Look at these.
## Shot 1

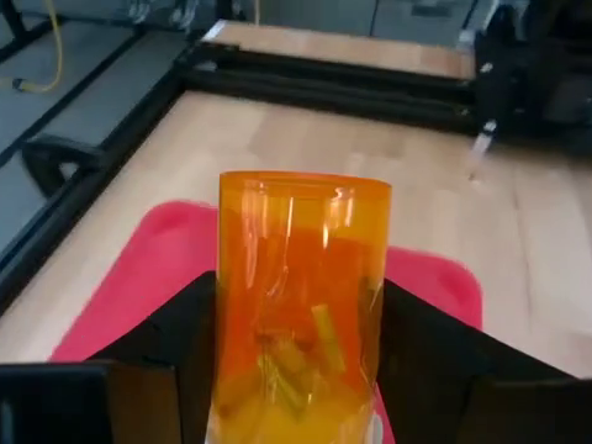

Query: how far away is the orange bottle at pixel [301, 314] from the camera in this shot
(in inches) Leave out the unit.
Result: 3.3
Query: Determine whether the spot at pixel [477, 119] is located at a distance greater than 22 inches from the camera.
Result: no
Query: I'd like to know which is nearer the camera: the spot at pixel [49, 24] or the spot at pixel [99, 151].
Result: spot at pixel [99, 151]
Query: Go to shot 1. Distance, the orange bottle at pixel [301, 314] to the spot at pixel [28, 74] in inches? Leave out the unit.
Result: 97.1
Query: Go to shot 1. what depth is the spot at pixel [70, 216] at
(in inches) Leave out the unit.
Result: 11.9
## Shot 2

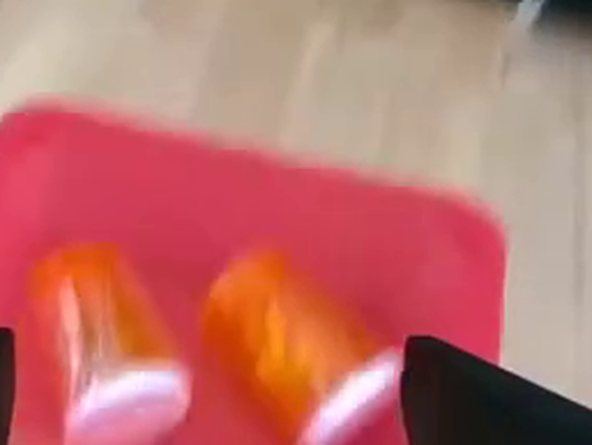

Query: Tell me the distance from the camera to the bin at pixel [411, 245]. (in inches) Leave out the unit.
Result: 11.4
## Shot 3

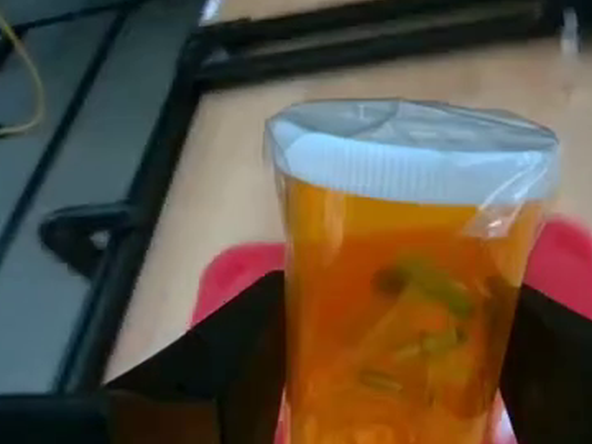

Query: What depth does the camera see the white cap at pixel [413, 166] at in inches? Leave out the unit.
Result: 3.0
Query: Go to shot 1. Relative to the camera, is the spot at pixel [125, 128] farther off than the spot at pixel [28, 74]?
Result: no
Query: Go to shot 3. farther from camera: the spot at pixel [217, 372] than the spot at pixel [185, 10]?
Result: no
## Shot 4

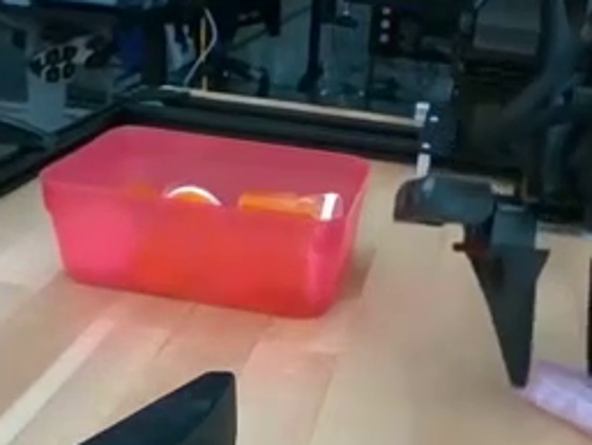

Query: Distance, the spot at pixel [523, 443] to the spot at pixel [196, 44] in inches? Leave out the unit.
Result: 87.6
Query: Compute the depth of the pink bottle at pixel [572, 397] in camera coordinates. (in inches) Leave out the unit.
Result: 14.2
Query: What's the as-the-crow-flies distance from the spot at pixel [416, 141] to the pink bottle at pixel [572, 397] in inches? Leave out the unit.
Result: 16.4
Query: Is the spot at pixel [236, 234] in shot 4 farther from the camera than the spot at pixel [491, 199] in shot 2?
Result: yes
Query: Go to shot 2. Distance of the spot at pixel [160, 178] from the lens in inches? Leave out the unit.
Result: 11.3
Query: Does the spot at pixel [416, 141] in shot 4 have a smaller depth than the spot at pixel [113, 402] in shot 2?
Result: no
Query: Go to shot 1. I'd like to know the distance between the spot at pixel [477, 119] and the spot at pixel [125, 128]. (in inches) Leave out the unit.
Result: 12.5
